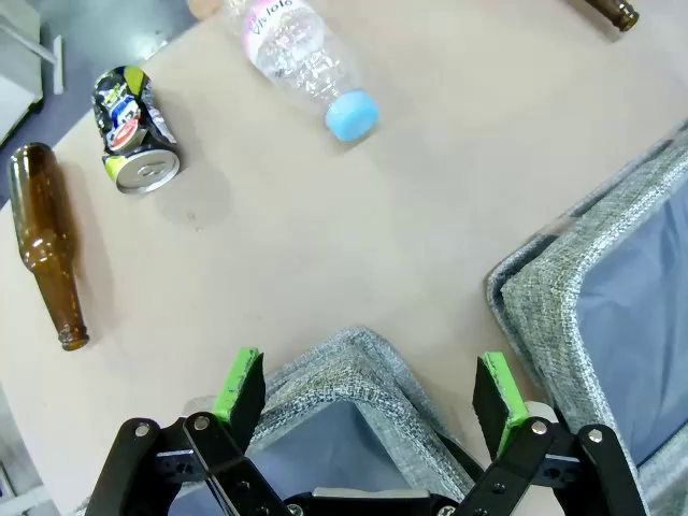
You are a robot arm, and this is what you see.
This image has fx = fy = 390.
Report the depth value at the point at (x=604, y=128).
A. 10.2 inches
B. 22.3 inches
A

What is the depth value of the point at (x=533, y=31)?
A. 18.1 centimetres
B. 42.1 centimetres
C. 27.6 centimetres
C

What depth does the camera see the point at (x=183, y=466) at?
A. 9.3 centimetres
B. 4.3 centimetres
A

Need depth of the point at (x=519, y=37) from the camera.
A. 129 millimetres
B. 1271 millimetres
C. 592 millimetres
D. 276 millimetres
D

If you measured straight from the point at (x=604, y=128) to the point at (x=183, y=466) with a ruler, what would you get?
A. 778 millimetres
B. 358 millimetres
B

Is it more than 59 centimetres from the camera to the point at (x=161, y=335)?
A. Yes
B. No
B

